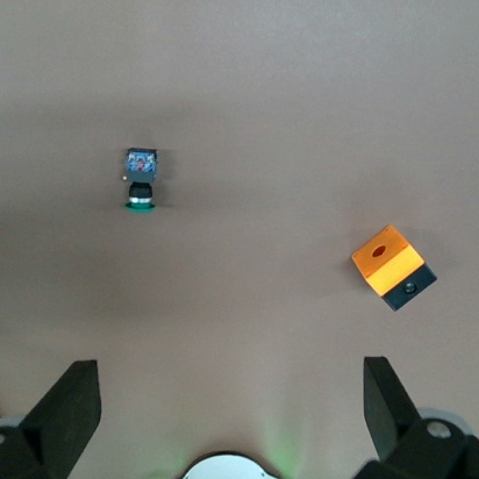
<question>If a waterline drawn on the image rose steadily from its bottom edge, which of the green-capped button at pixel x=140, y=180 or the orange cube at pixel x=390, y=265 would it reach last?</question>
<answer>the green-capped button</answer>
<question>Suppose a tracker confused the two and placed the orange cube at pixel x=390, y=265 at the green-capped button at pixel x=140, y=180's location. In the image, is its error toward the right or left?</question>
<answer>left</answer>
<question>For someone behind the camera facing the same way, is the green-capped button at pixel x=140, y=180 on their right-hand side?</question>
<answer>no</answer>
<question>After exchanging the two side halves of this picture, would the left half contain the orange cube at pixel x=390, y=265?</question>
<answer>yes</answer>
